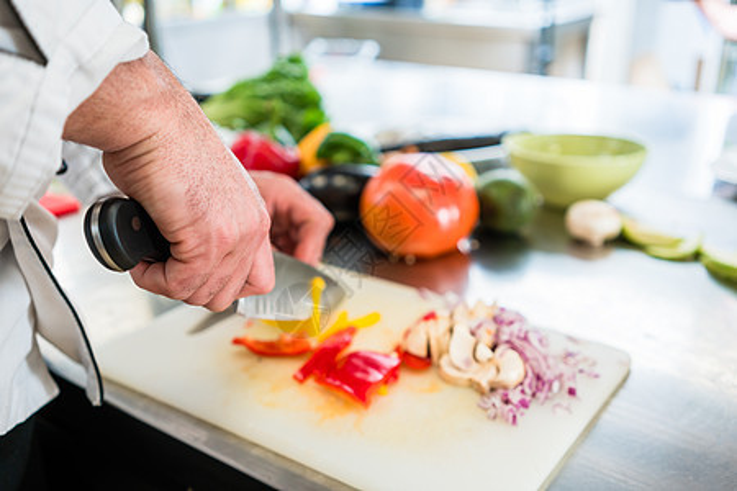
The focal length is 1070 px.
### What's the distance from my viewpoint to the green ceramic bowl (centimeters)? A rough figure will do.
Approximately 120 cm.

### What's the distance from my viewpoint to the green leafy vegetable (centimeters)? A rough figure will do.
Approximately 153 cm.

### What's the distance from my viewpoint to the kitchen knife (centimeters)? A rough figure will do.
Approximately 76 cm.

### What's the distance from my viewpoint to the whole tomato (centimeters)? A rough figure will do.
Approximately 111 cm.

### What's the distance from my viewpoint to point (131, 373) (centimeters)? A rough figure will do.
Approximately 95 cm.

